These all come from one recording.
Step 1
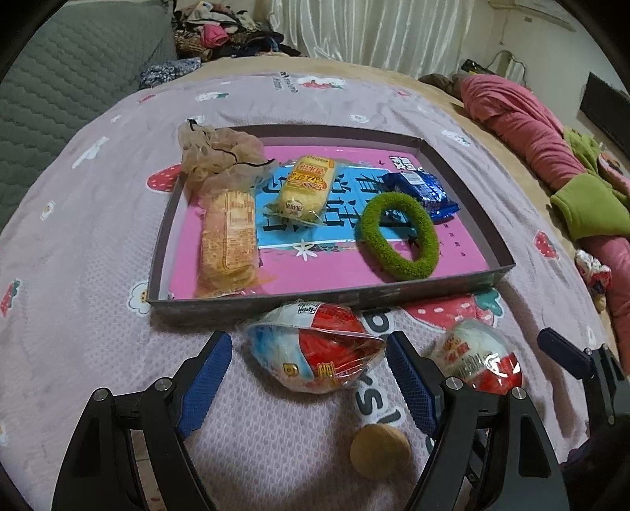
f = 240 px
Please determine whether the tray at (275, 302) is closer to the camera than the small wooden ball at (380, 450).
no

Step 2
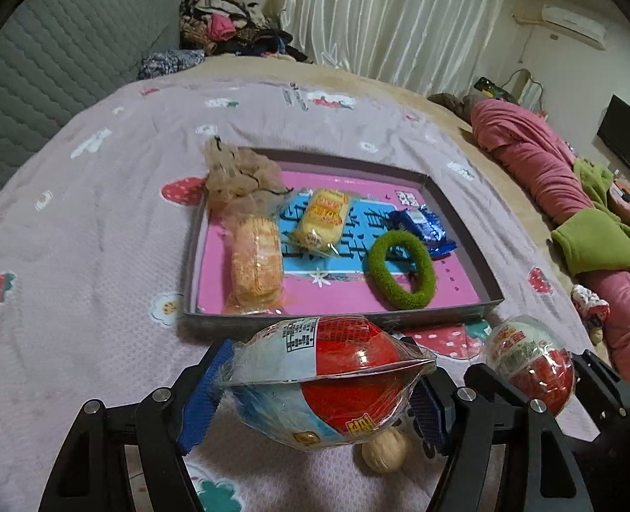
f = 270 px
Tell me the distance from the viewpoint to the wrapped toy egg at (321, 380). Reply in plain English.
The wrapped toy egg at (321, 380) is at a depth of 7.0 centimetres.

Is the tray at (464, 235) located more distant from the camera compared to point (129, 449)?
yes

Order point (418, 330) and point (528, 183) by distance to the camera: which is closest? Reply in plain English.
Checking point (418, 330) against point (528, 183), the one with less depth is point (418, 330).

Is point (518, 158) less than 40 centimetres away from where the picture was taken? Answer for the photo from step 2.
no

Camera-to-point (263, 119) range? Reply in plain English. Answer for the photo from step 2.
In camera coordinates, point (263, 119) has a depth of 42.5 centimetres.

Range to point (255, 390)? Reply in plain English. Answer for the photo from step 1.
The photo places point (255, 390) at a depth of 12.9 centimetres.

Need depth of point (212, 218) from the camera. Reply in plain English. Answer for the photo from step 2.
From where the picture was taken, point (212, 218) is about 25.3 centimetres away.

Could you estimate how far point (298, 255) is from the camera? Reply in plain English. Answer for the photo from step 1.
In camera coordinates, point (298, 255) has a depth of 18.8 centimetres.

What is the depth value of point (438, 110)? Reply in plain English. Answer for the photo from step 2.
Point (438, 110) is at a depth of 111.2 centimetres.

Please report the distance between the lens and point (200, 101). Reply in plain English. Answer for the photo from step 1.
Point (200, 101) lies at roughly 36.4 centimetres from the camera.

